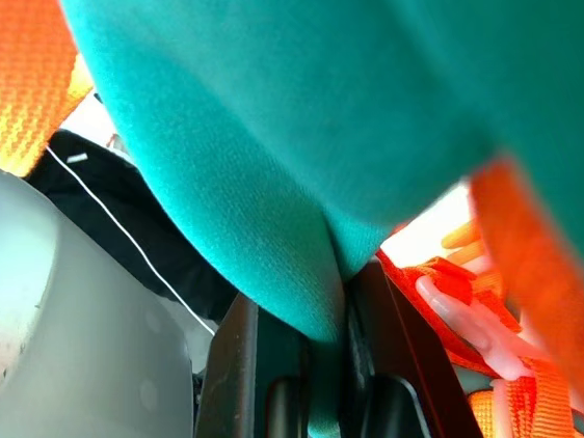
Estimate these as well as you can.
the point at (330,340) z distance from camera ... 2.6 inches
depth at the point at (425,420) ... 2.2 inches
camera range to the point at (143,61) ... 2.3 inches
